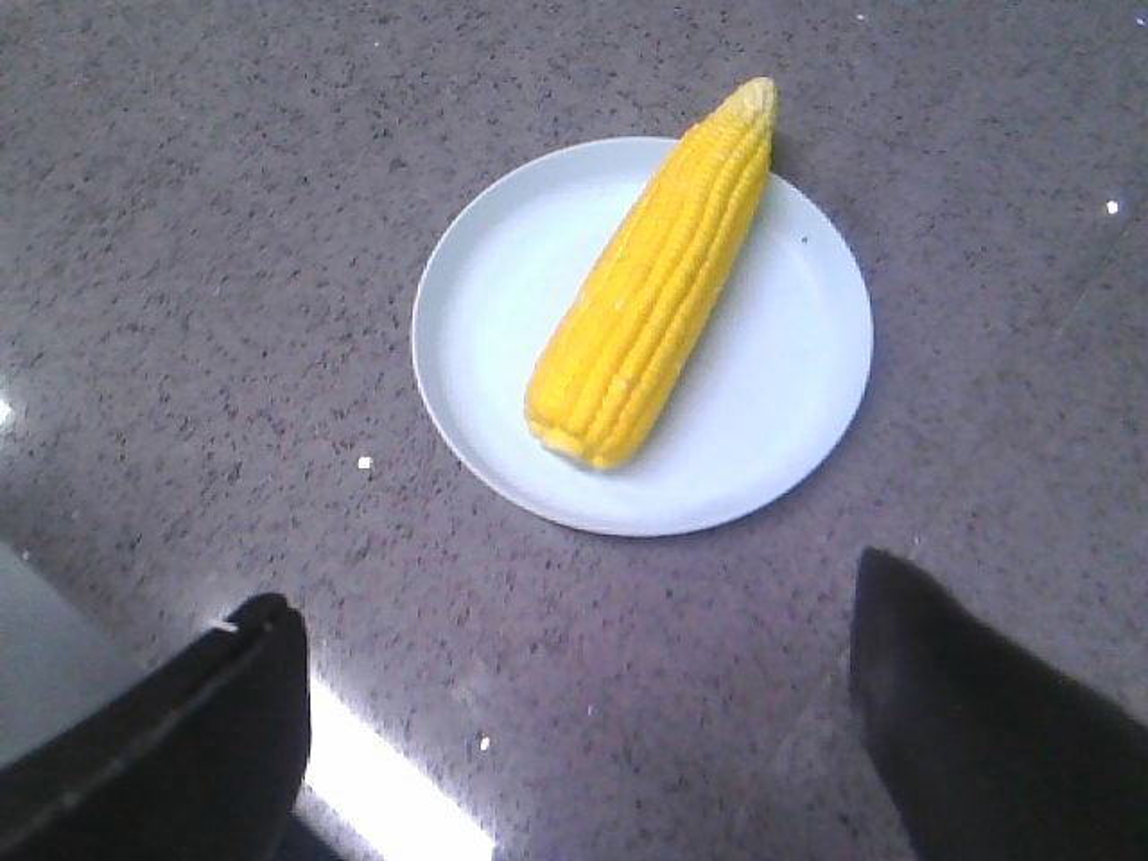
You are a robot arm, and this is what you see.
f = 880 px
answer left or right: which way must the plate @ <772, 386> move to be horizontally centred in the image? Left
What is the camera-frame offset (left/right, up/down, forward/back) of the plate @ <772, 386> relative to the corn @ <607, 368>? Right 6.9 cm, then down 0.5 cm, then forward 4.3 cm
